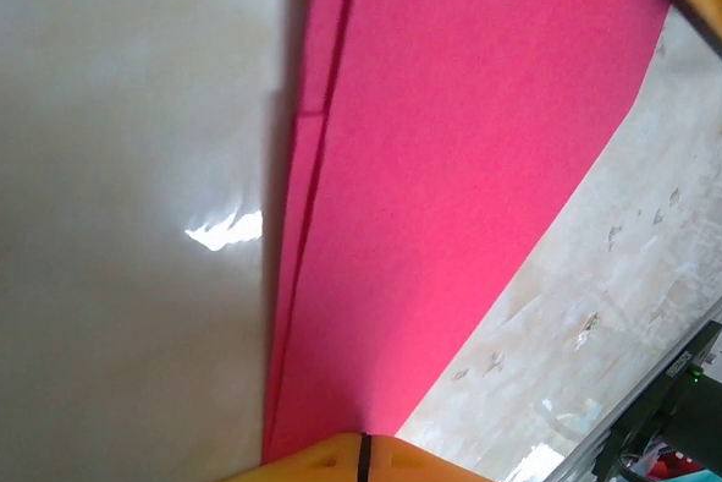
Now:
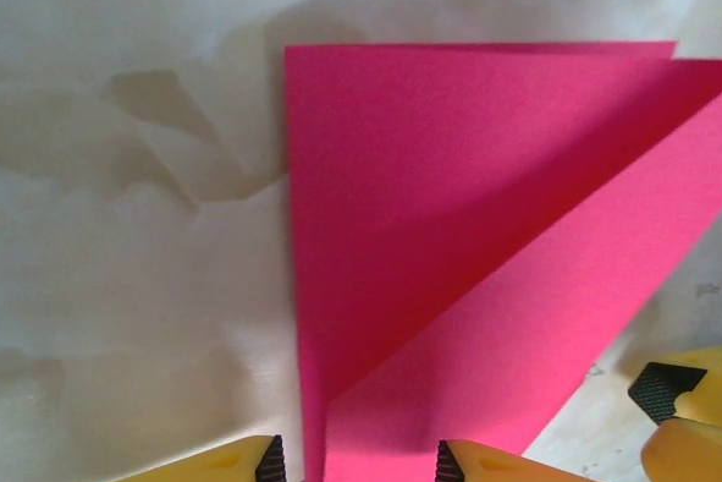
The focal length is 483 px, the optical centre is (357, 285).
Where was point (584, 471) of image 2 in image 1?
[610, 237]
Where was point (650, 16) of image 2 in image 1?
out of view
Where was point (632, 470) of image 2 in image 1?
[640, 250]
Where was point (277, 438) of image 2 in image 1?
on the gripper
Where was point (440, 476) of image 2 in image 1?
on the gripper
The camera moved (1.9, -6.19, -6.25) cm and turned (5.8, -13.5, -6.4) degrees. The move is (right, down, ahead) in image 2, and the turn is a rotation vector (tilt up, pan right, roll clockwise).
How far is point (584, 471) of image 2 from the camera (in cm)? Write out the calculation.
Match in image 1: (610, 237)
Lens distortion: small
Without the rotation = (610, 237) rotated by (-5.8, 13.5, 6.4) degrees = (780, 323)
Shift in x = 780 - 584 = 196 px
Pixels from centre = 780 - 357 = 423 px
Depth = (focal length * move right - pixels from centre * move ahead) / shift = (483 * 1.9 - 423 * (-6.25)) / 196 = (917.7 - (-2643.75)) / 196 = 3561.45 / 196 = 18.2 cm
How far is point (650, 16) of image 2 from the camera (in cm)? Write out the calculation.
Match in image 1: out of view, so can't triangulate
Depth ~ 10.1 cm
